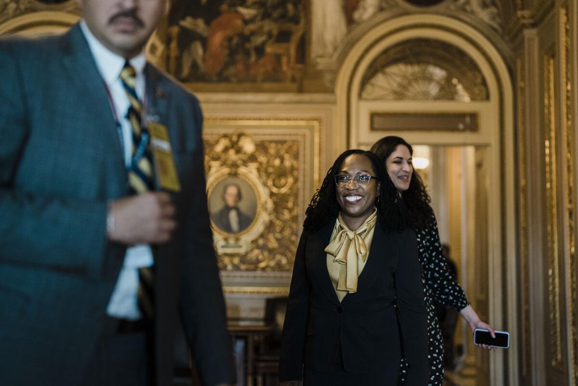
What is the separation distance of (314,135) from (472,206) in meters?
4.08

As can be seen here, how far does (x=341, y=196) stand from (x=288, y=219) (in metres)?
5.24

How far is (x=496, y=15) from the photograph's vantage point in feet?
29.3

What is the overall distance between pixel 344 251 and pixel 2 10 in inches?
300

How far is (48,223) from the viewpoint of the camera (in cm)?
123

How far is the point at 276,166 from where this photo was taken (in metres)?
8.92

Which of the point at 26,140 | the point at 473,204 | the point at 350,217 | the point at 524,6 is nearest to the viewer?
the point at 26,140

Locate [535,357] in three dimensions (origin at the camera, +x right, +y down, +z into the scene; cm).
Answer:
(286, 191, 769)

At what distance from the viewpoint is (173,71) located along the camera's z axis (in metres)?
9.22

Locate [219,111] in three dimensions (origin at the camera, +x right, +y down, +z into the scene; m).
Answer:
(-0.94, -1.10, 8.95)

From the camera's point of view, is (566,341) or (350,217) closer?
(350,217)

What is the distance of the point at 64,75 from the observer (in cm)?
137

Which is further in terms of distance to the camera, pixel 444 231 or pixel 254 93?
pixel 444 231

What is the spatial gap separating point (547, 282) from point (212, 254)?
6680 millimetres

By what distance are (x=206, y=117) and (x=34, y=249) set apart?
789 cm

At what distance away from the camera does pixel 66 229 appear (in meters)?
1.24

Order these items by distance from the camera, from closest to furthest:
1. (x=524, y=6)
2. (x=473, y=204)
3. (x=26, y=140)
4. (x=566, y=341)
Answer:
1. (x=26, y=140)
2. (x=566, y=341)
3. (x=524, y=6)
4. (x=473, y=204)

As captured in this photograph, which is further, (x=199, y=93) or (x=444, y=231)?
(x=444, y=231)

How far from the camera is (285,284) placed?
8.88 metres

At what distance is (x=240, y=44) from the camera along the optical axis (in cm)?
926

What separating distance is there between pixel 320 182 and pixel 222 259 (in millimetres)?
1677

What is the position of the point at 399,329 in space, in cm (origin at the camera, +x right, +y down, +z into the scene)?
(58, 71, 347)

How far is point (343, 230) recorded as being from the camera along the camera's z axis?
11.8 ft
